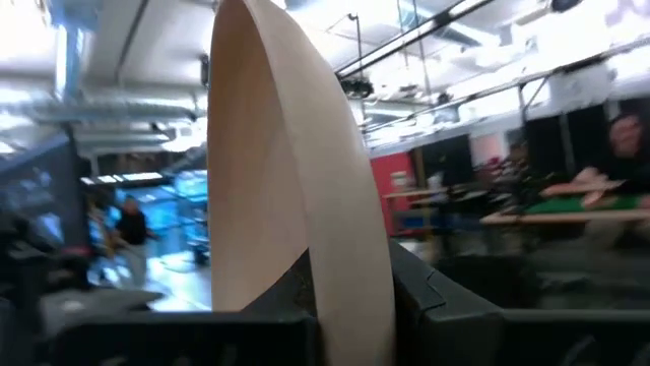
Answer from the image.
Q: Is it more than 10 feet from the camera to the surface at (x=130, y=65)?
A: yes
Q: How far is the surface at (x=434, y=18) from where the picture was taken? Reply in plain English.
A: Roughly 11.9 feet.
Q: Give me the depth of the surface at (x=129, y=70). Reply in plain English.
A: It's roughly 12.7 feet from the lens.
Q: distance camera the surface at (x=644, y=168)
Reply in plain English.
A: I'd say 7.3 feet.
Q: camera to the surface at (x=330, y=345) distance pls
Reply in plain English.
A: The depth is 0.2 feet.
